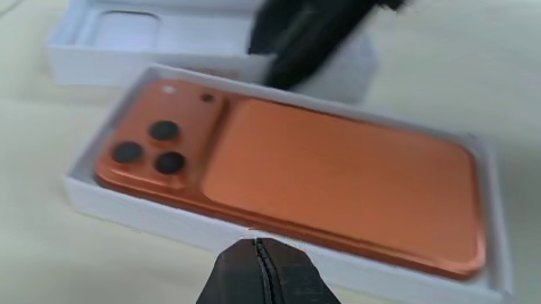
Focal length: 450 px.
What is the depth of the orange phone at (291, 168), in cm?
19.0
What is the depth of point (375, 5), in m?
0.20
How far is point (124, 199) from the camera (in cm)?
18.5
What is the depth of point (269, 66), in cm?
23.6
